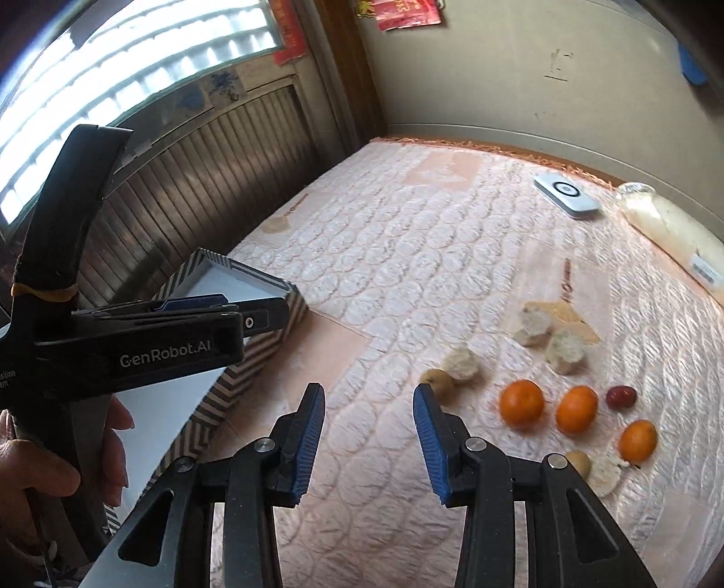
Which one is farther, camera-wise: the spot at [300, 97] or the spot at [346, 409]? the spot at [300, 97]
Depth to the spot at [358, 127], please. 60.2 cm
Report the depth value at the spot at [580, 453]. 12.3 cm
